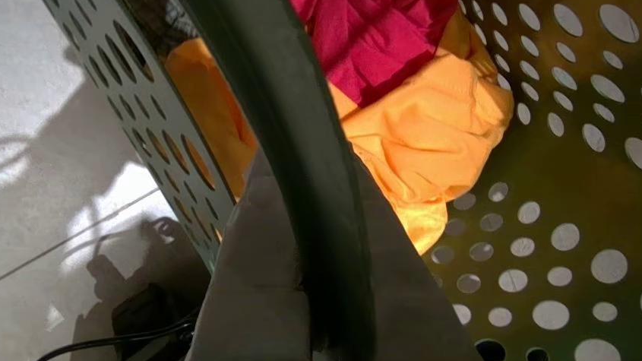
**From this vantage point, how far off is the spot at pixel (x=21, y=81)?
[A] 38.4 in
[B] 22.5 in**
[B] 22.5 in

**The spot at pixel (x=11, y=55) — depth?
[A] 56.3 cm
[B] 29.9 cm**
[A] 56.3 cm

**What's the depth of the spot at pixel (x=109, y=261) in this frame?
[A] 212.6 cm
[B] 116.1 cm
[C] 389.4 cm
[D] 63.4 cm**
[D] 63.4 cm

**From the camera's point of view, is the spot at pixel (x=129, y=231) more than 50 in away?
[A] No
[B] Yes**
[A] No

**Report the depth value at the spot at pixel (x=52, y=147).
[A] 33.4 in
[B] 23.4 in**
[B] 23.4 in

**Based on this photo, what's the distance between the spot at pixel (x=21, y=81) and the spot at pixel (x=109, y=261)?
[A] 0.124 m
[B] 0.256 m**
[B] 0.256 m

